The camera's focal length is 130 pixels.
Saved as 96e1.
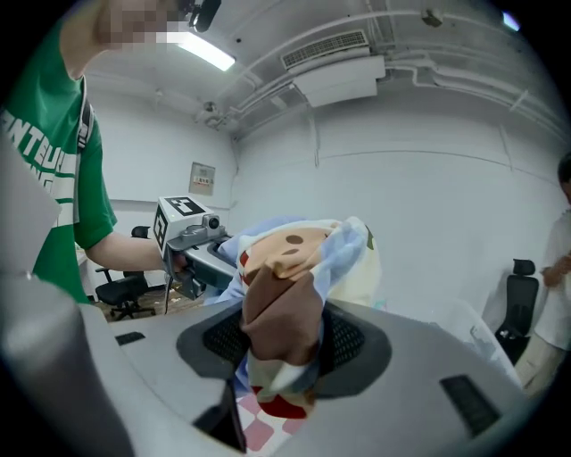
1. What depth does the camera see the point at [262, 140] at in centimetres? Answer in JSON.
{"value_cm": 218}
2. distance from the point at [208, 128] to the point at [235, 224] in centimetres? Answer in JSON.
{"value_cm": 195}
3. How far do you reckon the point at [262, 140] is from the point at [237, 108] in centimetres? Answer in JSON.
{"value_cm": 70}
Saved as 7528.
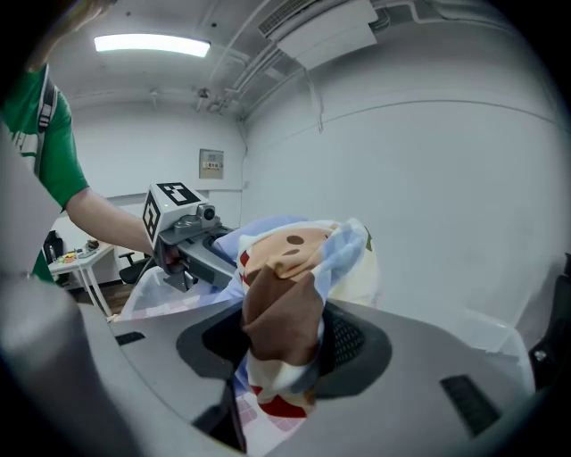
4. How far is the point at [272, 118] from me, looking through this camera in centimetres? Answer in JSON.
{"value_cm": 180}
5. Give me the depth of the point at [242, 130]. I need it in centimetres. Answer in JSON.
{"value_cm": 233}
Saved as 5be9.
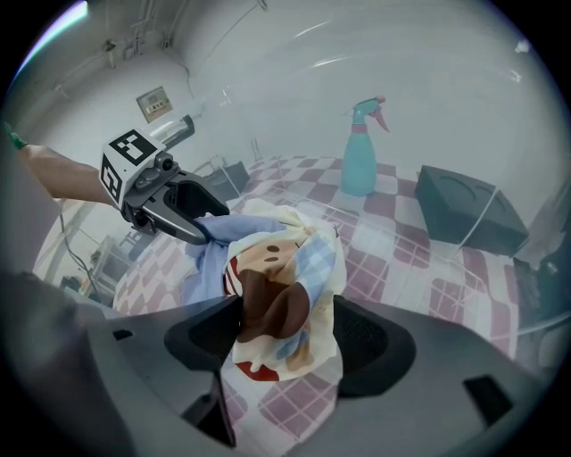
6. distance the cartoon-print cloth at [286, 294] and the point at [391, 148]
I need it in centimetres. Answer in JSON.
{"value_cm": 52}
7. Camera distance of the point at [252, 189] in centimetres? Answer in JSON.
{"value_cm": 45}
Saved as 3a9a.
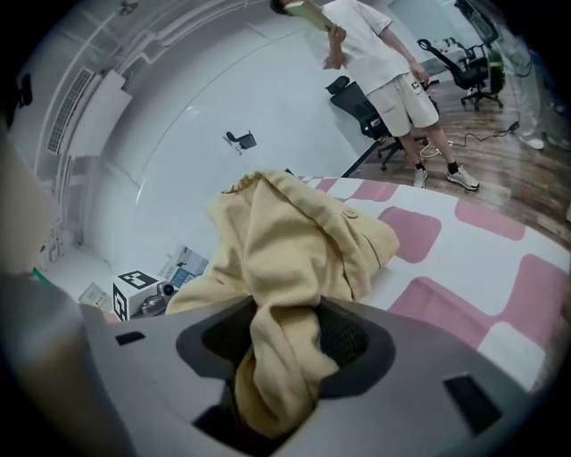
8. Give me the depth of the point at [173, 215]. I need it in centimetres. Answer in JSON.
{"value_cm": 143}
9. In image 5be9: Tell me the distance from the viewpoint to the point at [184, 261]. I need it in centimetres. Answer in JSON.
{"value_cm": 30}
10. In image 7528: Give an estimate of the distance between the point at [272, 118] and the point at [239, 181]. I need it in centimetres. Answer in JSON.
{"value_cm": 132}
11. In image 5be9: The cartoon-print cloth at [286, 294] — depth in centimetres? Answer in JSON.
{"value_cm": 9}
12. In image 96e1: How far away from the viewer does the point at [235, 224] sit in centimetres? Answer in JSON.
{"value_cm": 258}
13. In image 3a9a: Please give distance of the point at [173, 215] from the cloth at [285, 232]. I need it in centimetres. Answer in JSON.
{"value_cm": 194}
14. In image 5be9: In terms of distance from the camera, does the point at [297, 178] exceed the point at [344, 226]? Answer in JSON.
{"value": true}
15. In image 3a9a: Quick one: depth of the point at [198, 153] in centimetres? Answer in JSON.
{"value_cm": 127}
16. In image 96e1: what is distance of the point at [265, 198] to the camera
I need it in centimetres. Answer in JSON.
{"value_cm": 214}
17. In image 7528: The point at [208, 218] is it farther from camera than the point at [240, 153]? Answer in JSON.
{"value": false}
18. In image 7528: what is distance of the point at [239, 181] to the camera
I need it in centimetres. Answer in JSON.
{"value_cm": 255}
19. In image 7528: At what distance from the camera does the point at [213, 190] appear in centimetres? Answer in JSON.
{"value_cm": 228}
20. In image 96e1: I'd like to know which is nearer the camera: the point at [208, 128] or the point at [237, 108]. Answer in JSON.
{"value": "point at [237, 108]"}
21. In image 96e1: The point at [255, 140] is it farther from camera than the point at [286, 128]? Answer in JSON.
{"value": true}
